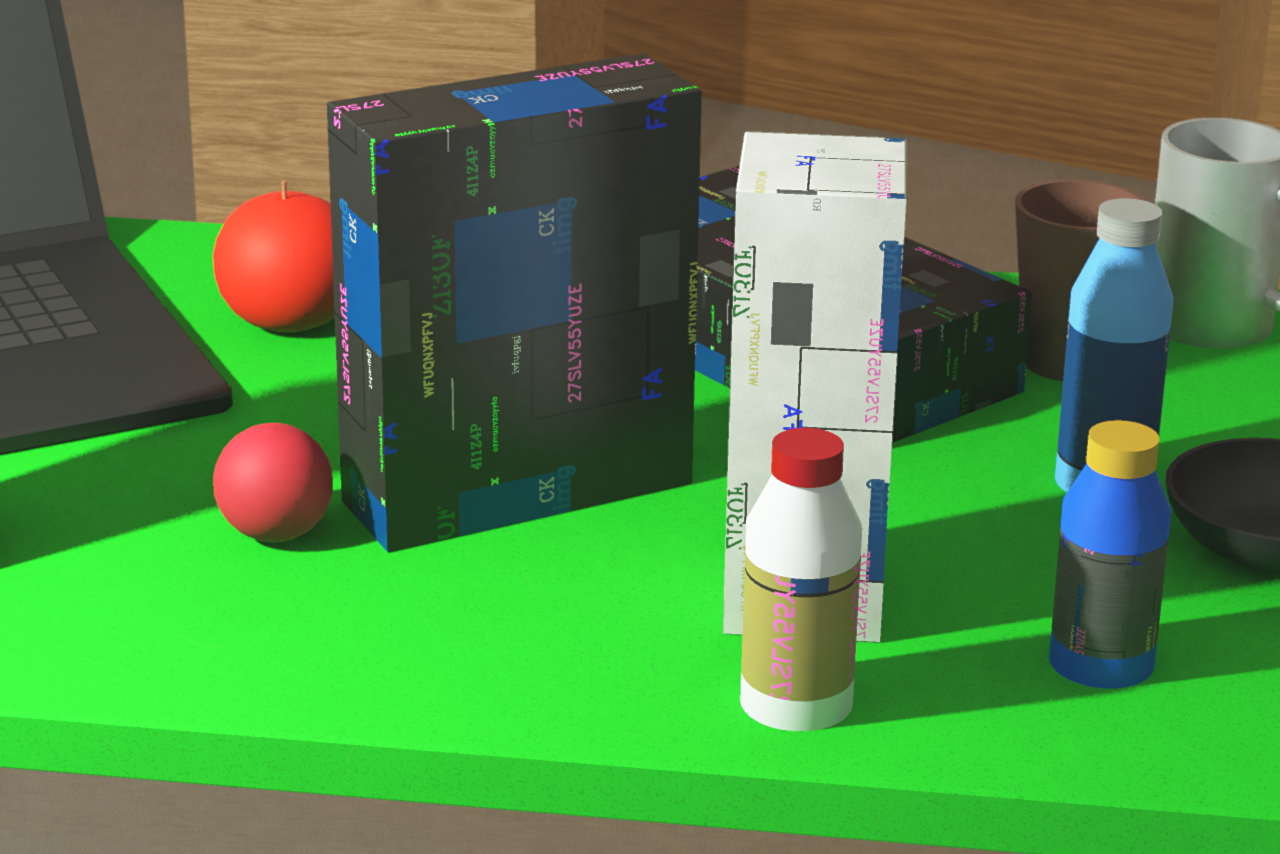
<question>does the camera sit more than 0.6 m from the bottle near <1115, 333>
(yes/no)</question>
<answer>yes</answer>
<question>Estimate how far the bottle near <1115, 333> lies from the point at <1105, 675> in the physical scene.</question>
<answer>about 0.20 m</answer>
<question>Quick one: depth of the box near <514, 295>?</question>
<answer>about 1.32 m</answer>
<question>Camera-to-point at <806, 136> range?</question>
<answer>about 1.25 m</answer>
<question>State how much farther from the camera the point at <115, 316> is than the point at <356, 338>.</question>
<answer>about 0.23 m</answer>
<question>Let me know how far beyond the point at <1105, 675> the point at <76, 294> sits along the viewing direction.</question>
<answer>about 0.34 m</answer>
<question>The point at <844, 323> — depth?</question>
<answer>about 1.21 m</answer>
